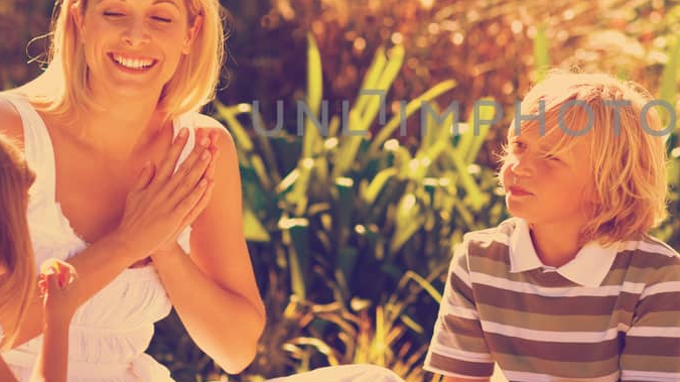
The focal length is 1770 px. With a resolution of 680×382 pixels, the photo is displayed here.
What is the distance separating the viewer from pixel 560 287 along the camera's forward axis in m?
3.90

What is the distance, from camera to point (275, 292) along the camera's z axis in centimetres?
575

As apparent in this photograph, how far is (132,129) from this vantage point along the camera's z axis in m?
4.23

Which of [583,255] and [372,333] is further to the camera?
[372,333]

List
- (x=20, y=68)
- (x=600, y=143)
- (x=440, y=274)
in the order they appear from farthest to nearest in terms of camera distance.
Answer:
(x=20, y=68), (x=440, y=274), (x=600, y=143)

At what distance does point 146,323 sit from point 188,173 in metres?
0.41

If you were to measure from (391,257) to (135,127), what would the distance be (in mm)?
1661

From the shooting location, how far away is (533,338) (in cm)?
391

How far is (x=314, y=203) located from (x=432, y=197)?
1.34 feet

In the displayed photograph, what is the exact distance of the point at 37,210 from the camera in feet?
13.3

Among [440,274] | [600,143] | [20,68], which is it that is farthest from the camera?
[20,68]

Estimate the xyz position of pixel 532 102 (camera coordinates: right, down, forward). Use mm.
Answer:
(433, -199, 3977)

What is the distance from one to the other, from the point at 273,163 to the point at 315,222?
32cm

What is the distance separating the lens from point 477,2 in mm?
6864

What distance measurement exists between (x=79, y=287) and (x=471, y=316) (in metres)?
0.87

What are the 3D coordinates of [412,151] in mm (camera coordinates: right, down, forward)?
(273, -148, 6683)

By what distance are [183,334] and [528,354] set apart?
202cm

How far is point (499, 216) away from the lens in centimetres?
578

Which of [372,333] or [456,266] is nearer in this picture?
[456,266]

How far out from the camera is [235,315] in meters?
4.19

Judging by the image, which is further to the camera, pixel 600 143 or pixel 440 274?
pixel 440 274

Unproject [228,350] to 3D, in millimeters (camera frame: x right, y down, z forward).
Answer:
(-260, 372, 4210)

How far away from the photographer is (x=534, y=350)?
3915mm
